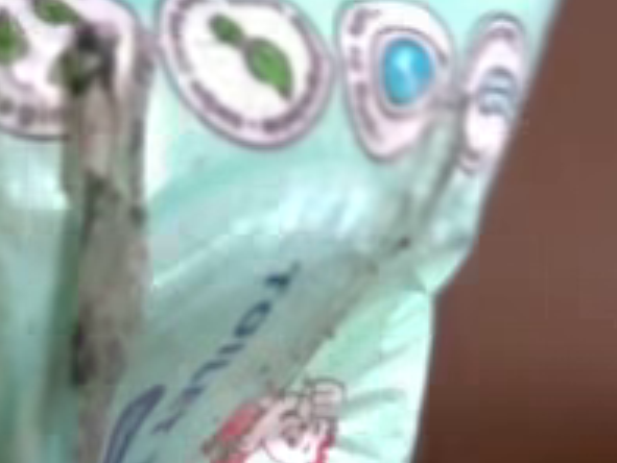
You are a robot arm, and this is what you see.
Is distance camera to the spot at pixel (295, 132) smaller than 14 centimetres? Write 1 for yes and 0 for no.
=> 1
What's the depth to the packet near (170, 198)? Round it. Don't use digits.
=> eight centimetres
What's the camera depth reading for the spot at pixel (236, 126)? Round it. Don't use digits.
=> eight centimetres
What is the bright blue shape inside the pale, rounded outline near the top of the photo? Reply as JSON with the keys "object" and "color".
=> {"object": "printed symbol", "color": "blue"}
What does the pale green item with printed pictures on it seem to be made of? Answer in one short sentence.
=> It seems to be made of thin, shiny plastic.
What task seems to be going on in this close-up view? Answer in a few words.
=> Handling a packaged product
